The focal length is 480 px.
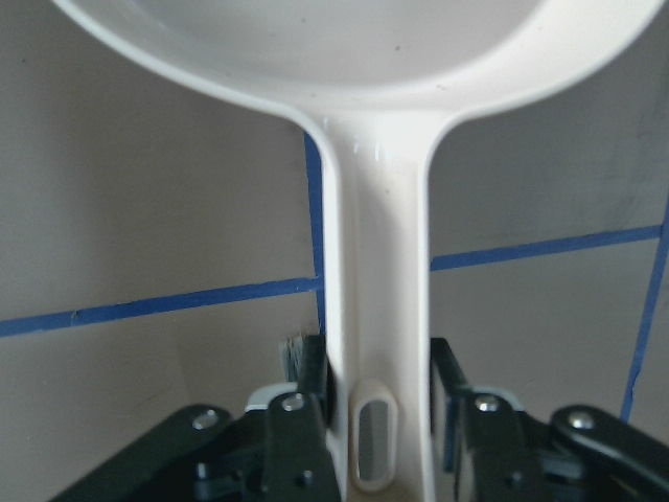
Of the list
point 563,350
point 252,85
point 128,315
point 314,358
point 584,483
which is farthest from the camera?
point 563,350

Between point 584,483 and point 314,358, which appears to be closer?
point 584,483

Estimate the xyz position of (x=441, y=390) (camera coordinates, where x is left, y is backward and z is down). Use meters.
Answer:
(-0.026, -0.124, 0.036)

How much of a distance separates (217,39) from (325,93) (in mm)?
48

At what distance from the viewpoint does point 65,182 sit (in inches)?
9.29

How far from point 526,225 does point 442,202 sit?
60 millimetres

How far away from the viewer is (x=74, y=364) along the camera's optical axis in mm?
266

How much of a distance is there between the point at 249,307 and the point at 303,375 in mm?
160

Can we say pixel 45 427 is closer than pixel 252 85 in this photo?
No

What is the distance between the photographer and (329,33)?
0.196m

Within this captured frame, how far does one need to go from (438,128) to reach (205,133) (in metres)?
0.138

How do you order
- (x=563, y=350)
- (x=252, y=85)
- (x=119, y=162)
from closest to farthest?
(x=252, y=85) → (x=119, y=162) → (x=563, y=350)

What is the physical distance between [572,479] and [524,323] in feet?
0.773

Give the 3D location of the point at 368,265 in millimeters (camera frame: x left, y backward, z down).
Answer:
(-9, -150, 5)

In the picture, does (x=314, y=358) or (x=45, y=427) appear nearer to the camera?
(x=314, y=358)

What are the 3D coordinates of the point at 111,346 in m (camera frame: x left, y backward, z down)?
(0.126, -0.268, 0.054)

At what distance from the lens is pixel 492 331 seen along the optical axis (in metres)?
0.321

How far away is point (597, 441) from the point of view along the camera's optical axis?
9.7cm

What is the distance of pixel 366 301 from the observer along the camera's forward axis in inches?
5.88

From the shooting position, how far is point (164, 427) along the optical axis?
0.324ft

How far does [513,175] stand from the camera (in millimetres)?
290

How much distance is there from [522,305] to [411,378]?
203 millimetres

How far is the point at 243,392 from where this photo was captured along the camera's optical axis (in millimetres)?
294
